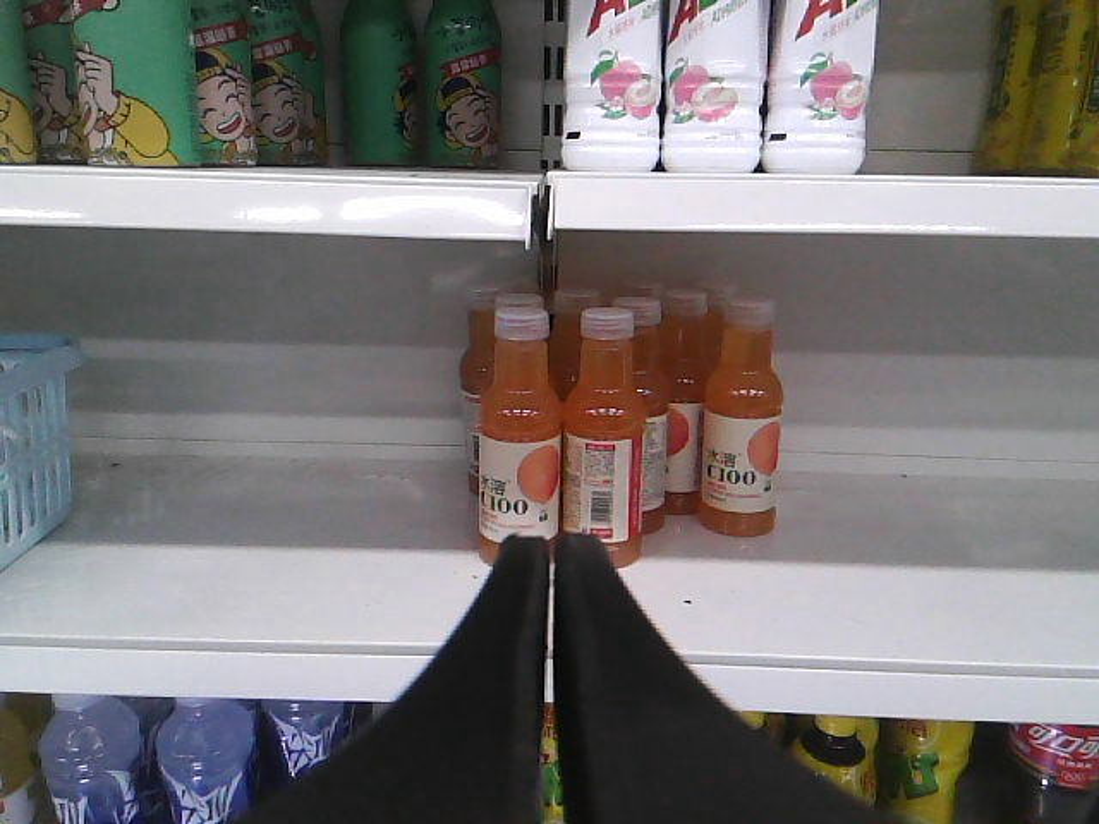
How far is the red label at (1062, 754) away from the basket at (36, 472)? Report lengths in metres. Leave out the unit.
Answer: 0.847
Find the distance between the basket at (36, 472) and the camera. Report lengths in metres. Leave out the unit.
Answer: 0.658
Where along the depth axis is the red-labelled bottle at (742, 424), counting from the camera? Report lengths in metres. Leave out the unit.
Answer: 0.685
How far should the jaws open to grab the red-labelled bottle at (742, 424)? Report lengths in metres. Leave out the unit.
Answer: 0.060
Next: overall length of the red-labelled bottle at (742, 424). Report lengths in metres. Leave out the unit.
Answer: 0.195
